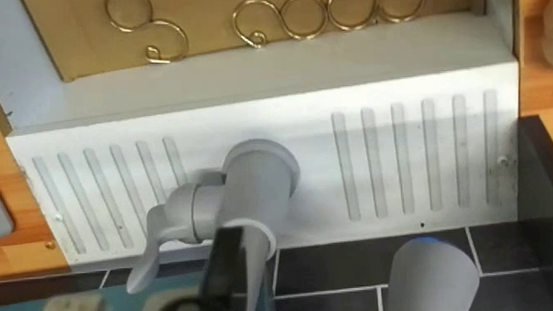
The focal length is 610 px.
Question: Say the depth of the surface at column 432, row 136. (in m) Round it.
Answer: Roughly 0.38 meters from the viewpoint.

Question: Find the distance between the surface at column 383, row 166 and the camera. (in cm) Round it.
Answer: I'd estimate 39 centimeters.

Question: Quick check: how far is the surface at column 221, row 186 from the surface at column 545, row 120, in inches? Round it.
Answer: 8 inches

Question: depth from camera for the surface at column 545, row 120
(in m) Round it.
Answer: The depth is 0.36 meters.

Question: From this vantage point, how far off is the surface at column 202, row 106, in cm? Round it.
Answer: It's roughly 39 centimeters from the lens.

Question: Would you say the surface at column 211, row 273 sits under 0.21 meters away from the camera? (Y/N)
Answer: Y

